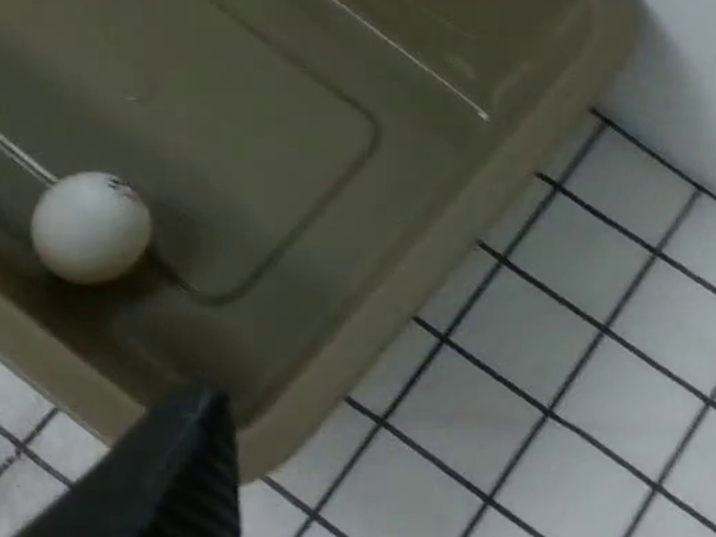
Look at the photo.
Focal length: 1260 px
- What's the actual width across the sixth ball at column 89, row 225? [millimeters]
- approx. 41 mm
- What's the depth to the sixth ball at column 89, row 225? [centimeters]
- approx. 44.2 cm
